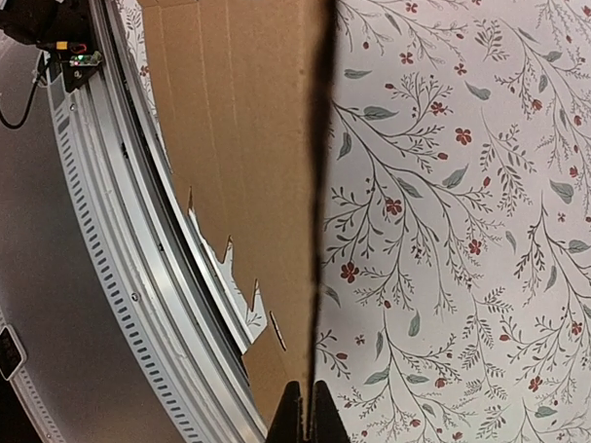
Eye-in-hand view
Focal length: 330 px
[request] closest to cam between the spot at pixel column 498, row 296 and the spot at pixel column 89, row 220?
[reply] the spot at pixel column 498, row 296
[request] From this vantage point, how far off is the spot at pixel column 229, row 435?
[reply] 35 cm
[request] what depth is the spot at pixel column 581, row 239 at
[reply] 25 cm
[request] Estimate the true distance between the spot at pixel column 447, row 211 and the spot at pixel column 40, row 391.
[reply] 72 cm
